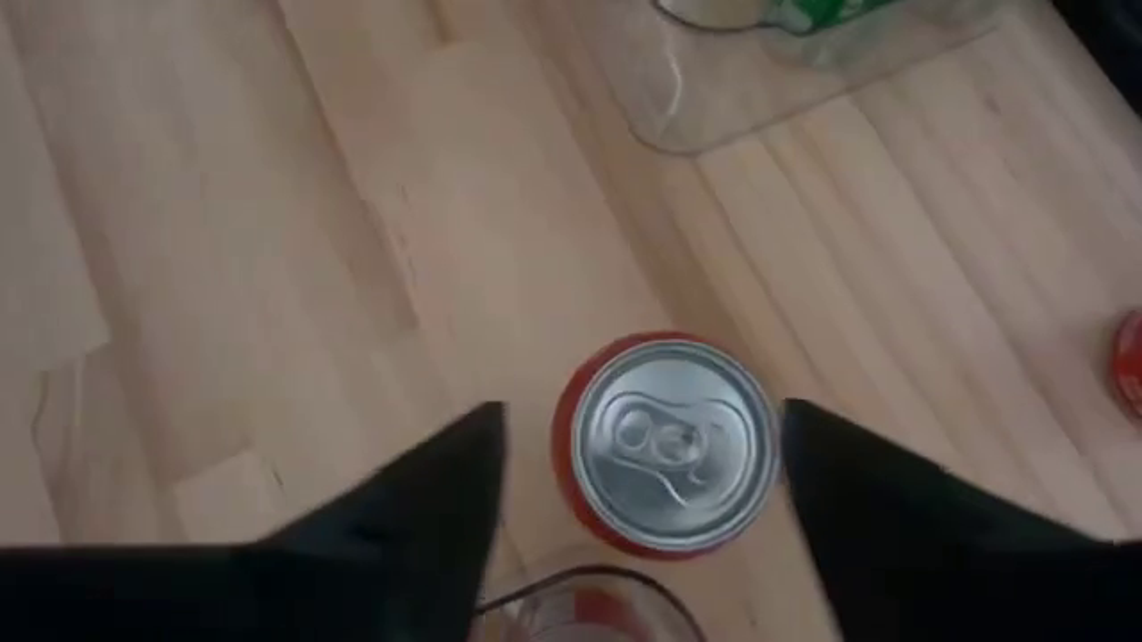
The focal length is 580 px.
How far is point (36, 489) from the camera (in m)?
0.267
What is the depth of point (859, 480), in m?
0.075
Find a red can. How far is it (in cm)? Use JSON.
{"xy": [670, 443], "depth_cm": 15.0}
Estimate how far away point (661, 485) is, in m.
0.147
